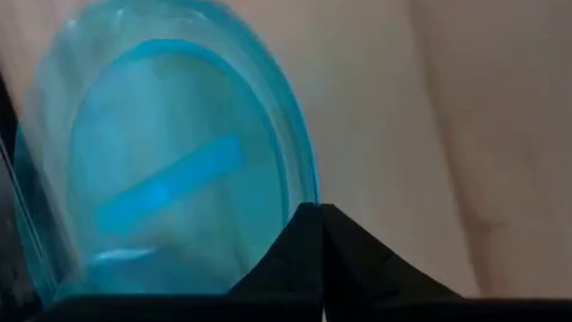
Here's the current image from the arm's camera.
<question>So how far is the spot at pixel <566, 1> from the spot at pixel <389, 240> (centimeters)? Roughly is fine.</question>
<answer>approx 13 centimeters</answer>
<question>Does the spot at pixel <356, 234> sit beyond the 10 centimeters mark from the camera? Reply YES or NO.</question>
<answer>NO</answer>
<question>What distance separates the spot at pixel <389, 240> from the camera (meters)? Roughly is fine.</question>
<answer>About 0.20 meters.</answer>
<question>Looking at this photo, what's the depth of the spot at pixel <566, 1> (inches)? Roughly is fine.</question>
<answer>Roughly 5 inches from the viewpoint.</answer>
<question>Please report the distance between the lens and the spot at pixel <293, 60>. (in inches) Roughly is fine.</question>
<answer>8 inches from the camera.</answer>
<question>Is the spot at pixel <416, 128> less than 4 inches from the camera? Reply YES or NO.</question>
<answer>NO</answer>
